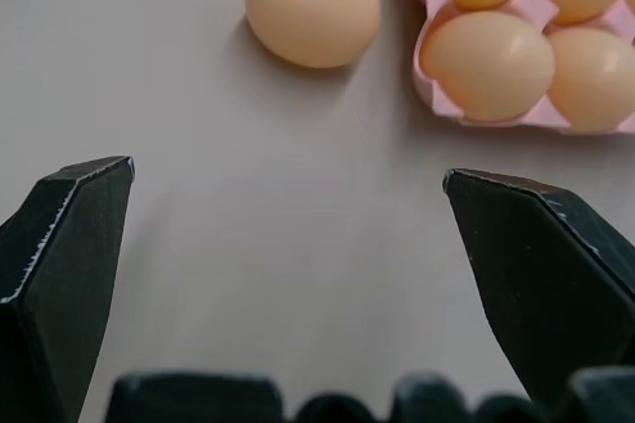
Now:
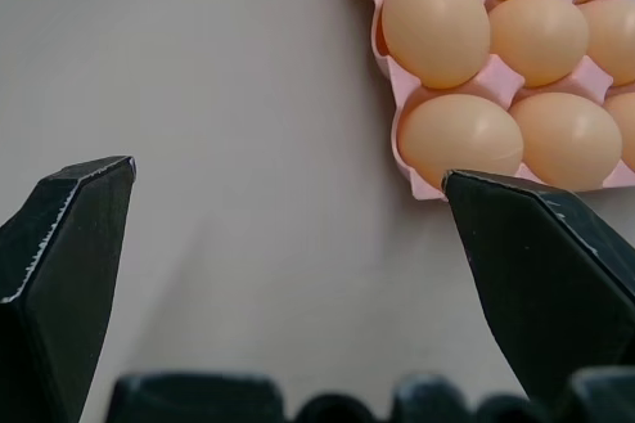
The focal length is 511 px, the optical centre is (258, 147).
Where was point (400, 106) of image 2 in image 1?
[430, 16]
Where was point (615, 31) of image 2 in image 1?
out of view
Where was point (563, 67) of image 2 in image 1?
[599, 4]
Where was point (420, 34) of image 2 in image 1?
out of view
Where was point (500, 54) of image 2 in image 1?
out of view
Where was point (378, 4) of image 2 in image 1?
out of view
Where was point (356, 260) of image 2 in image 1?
[363, 171]
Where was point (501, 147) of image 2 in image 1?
[533, 68]
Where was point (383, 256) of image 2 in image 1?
[390, 171]
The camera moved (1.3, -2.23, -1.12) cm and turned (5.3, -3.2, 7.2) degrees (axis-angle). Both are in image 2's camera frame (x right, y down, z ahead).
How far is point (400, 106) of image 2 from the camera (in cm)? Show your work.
Match in image 1: (430, 16)
Lens distortion: small
Without the rotation = (430, 16) rotated by (-5.3, 3.2, -7.2) degrees = (443, 41)
Parallax in y = 41 - 106 = -65 px
Pixels from centre = 41 - 147 = -106 px
Depth = (focal length · move down - pixels from centre · move ahead) / parallax = (511 · (-2.23) - (-106) · (-1.12)) / (-65) = (-1139.53 - 118.72) / (-65) = -1258.25 / (-65) = 19.4 cm
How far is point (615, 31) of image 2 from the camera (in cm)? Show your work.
Match in image 1: out of view, so can't triangulate
Estimated depth ≈ 21.4 cm
